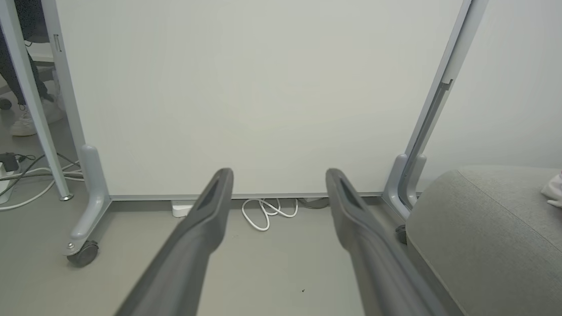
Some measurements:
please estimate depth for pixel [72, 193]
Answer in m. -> 0.841 metres
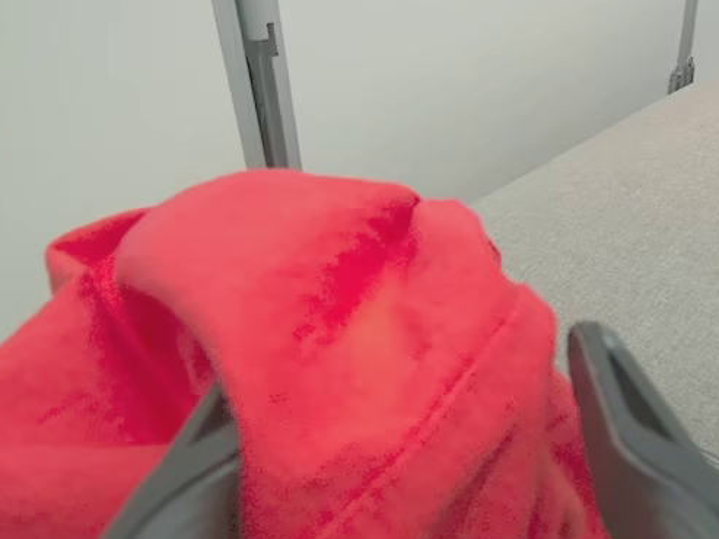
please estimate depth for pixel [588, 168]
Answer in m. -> 0.706 metres
